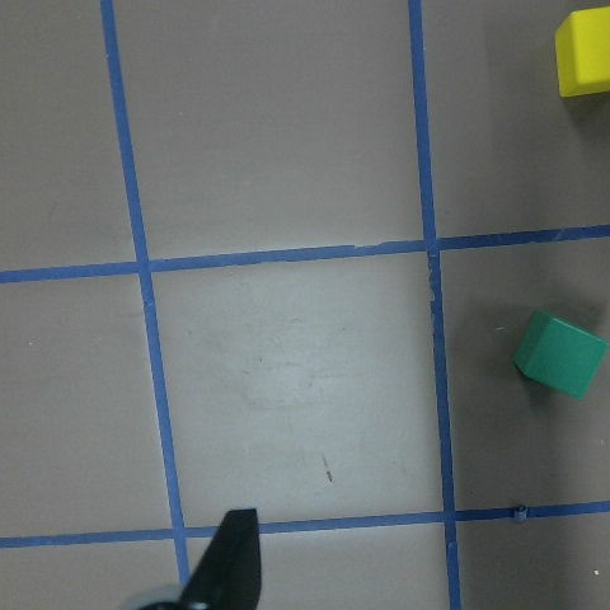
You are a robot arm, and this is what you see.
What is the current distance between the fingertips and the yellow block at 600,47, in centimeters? 37.5
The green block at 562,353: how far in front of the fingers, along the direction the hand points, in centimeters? 28.6
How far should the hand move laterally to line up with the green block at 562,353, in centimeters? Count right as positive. 11.6
